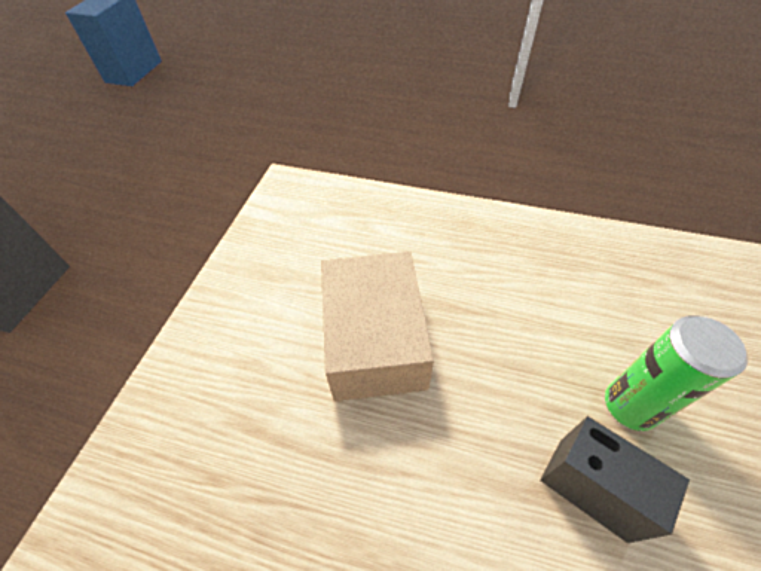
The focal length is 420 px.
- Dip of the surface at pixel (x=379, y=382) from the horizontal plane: 90°
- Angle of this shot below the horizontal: 54°
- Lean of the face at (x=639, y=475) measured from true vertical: 90°
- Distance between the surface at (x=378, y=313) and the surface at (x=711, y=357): 269 mm
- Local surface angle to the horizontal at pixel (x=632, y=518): 89°
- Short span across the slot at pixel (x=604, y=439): 10 mm
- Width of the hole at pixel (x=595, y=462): 11 mm
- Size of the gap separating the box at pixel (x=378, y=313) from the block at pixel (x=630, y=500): 129 mm
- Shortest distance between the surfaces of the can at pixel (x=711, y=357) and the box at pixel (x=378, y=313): 177 mm
